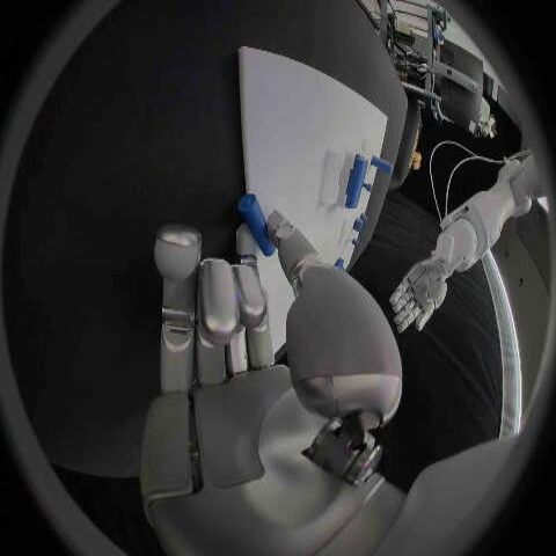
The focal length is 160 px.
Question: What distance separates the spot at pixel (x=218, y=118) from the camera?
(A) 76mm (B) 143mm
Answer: (A) 76mm

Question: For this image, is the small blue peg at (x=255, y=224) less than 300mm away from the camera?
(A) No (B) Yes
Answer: (B) Yes

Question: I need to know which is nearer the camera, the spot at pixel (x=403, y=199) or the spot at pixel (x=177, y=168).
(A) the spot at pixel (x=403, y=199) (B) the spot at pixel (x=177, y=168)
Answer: (B) the spot at pixel (x=177, y=168)

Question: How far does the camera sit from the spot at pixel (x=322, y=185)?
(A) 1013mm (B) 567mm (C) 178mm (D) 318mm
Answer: (C) 178mm

